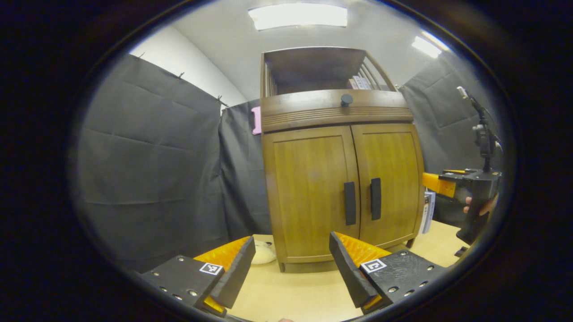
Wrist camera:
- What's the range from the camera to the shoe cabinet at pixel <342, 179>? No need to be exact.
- 39 centimeters
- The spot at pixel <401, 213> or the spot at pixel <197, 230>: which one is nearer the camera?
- The spot at pixel <401, 213>
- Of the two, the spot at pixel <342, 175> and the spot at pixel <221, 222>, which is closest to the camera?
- The spot at pixel <342, 175>
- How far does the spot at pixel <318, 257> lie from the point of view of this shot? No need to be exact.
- 37 centimeters
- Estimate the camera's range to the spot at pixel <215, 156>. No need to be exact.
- 123 centimeters
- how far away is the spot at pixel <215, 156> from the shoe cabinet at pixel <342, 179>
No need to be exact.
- 118 centimeters
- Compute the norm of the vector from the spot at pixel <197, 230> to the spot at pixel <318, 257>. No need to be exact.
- 87 centimeters
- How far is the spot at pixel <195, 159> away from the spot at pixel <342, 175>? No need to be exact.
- 104 centimeters
